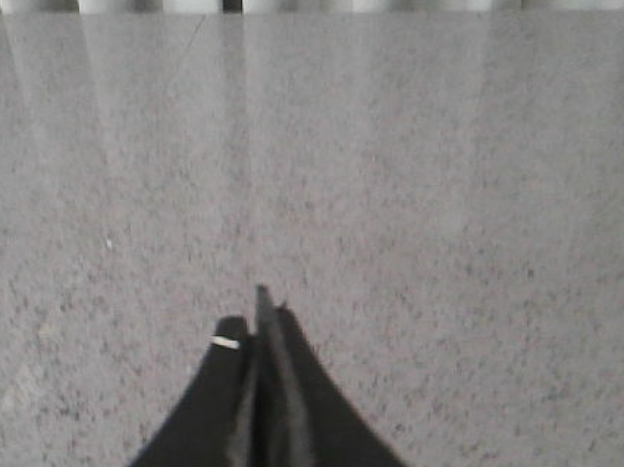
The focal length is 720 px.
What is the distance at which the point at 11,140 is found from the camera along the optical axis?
498 millimetres

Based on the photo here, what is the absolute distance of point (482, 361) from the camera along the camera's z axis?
13.06 inches

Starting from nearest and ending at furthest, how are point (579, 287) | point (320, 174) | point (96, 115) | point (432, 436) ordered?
1. point (432, 436)
2. point (579, 287)
3. point (320, 174)
4. point (96, 115)

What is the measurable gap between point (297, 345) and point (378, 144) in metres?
0.401

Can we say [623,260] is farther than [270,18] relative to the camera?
No

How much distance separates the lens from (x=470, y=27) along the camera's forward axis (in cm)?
68.3

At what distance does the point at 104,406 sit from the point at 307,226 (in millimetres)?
157

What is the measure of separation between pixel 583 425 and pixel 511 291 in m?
0.081

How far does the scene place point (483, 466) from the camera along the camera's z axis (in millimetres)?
289

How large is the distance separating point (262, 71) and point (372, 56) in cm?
9.9

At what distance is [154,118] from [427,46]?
262 mm

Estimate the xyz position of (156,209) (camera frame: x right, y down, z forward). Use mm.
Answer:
(-93, -14, 427)

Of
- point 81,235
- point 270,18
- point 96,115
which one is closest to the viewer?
point 81,235

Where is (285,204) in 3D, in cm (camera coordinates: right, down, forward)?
(-1.6, -1.7, 43.2)

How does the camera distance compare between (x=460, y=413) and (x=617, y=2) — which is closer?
(x=460, y=413)

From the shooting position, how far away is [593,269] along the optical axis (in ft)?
1.266

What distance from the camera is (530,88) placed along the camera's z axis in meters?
0.566

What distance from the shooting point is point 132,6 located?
75.4cm

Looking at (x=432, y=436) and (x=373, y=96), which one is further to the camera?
(x=373, y=96)

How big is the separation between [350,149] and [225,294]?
167 mm

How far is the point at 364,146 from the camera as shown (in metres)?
0.491

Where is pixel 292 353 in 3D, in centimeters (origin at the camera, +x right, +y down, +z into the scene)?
(-0.3, 1.6, 10.0)

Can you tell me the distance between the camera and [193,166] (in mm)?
468
